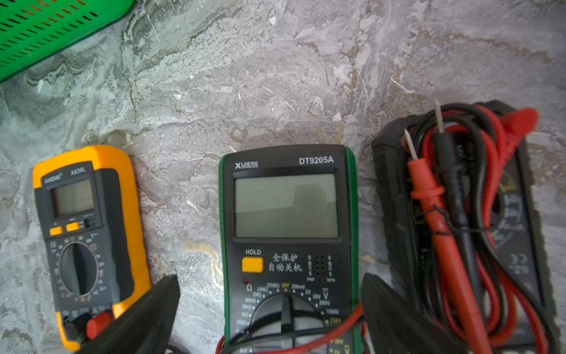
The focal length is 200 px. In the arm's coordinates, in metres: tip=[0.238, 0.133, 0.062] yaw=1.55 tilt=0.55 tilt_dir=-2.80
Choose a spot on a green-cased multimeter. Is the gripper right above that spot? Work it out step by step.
Green-cased multimeter: at (287, 188)
Spot straight below the gripper: (281, 267)
Error right in the picture ≈ 0.003 m
Error up in the picture ≈ 0.044 m
Picture right, in the arm's axes = (cos(yaw), sin(yaw)) = (cos(1.55), sin(1.55)) = (0.021, 1.000)
Picture up, in the arm's axes = (-sin(yaw), cos(yaw)) = (-1.000, 0.021)
Move = error right · picture right + error up · picture up = 0.003 · (0.021, 1.000) + 0.044 · (-1.000, 0.021) = (-0.044, 0.004) m
New position = tip + move = (0.238, 0.133) + (-0.044, 0.004) = (0.194, 0.137) m
Length of the move = √((-0.044)² + 0.004²) = 0.044 m
Lined up (within 0.02 m)? 0.044 ≥ 0.02, so no
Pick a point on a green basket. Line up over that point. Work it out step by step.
Green basket: at (42, 27)
Spot straight below the gripper: (281, 267)
Error right in the picture ≈ -0.195 m
Error up in the picture ≈ 0.163 m
Picture right, in the arm's axes = (cos(yaw), sin(yaw)) = (cos(1.55), sin(1.55)) = (0.021, 1.000)
Picture up, in the arm's axes = (-sin(yaw), cos(yaw)) = (-1.000, 0.021)
Move = error right · picture right + error up · picture up = -0.195 · (0.021, 1.000) + 0.163 · (-1.000, 0.021) = (-0.167, -0.192) m
New position = tip + move = (0.238, 0.133) + (-0.167, -0.192) = (0.071, -0.059) m
Length of the move = √((-0.167)² + (-0.192)²) = 0.254 m
Already lined up (within 0.02 m)? 0.254 ≥ 0.02, so no
